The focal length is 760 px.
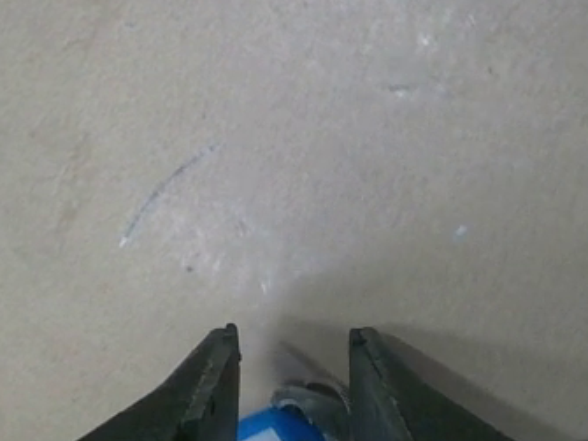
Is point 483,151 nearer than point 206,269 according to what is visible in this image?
Yes

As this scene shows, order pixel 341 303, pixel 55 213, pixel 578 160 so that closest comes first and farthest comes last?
pixel 578 160
pixel 341 303
pixel 55 213

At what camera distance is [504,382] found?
0.145 meters

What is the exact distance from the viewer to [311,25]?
0.487 feet

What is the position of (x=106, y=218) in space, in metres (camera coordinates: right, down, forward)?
(-0.043, -0.001, 0.176)

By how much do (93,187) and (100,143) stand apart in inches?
0.41

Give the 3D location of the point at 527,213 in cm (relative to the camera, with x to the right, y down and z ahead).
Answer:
(4.2, -0.1, 13.8)

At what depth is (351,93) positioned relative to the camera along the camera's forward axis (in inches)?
5.81

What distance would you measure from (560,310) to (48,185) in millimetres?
118

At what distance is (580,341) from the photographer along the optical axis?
0.138 m

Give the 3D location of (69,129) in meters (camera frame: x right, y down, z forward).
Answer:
(-0.052, -0.021, 0.176)

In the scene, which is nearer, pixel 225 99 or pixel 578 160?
pixel 578 160

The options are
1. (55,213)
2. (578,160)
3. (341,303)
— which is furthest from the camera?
(55,213)

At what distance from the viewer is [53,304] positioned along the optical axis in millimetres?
187

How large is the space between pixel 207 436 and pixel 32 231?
10.7cm

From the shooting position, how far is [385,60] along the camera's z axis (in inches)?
5.65

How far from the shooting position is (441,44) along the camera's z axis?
0.139 meters

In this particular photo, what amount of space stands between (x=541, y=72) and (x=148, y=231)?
0.296ft

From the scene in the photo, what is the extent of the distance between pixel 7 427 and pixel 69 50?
99mm

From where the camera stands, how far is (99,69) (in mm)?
170

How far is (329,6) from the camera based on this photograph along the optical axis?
0.480ft

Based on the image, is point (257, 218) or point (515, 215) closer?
point (515, 215)
